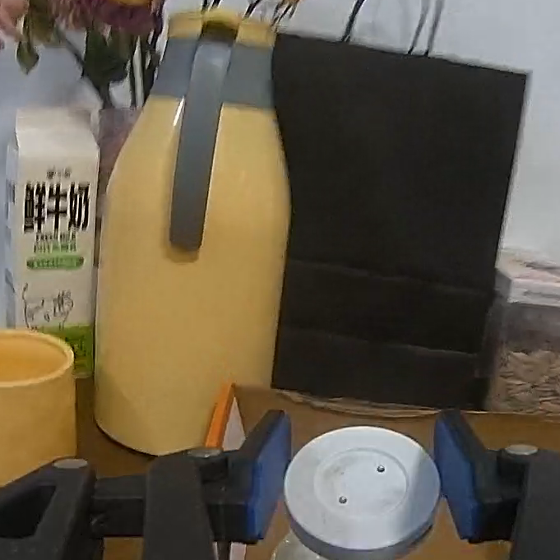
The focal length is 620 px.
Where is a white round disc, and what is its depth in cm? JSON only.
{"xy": [361, 487], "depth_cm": 12.7}
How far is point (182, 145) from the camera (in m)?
0.335
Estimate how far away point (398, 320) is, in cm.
55.8
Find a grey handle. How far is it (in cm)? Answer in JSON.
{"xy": [201, 108], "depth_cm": 33.2}
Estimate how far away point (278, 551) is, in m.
0.278
